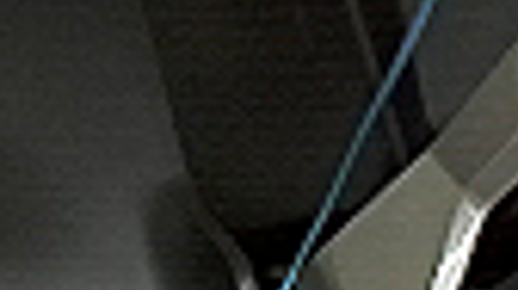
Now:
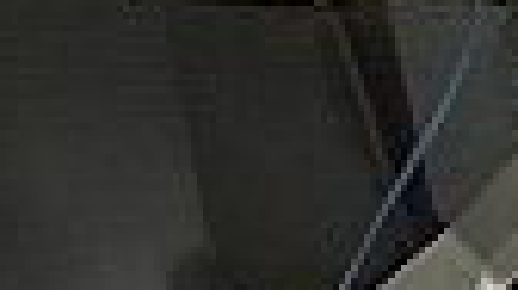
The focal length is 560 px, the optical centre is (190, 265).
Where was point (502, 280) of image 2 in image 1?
[483, 204]
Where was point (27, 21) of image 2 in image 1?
out of view
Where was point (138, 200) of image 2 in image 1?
[107, 135]
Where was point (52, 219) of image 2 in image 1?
[16, 161]
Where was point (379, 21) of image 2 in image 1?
out of view
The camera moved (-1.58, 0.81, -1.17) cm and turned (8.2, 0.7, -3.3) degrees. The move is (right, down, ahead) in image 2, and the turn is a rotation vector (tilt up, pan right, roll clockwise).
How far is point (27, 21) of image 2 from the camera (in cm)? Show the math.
Same point in image 1: out of view, so can't triangulate
Depth ≈ 30.7 cm
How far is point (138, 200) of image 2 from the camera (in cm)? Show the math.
Same point in image 1: (107, 135)
Lens distortion: small
Without the rotation = (107, 135) rotated by (-8.2, -0.7, 3.3) degrees = (107, 212)
Shift in x = 107 - 138 = -31 px
Pixels from centre = 107 - 190 = -83 px
Depth = (focal length * move right - pixels from centre * move ahead) / shift = (560 * (-1.58) - (-83) * (-1.17)) / (-31) = (-884.8 - 97.11) / (-31) = -981.91 / (-31) = 31.7 cm
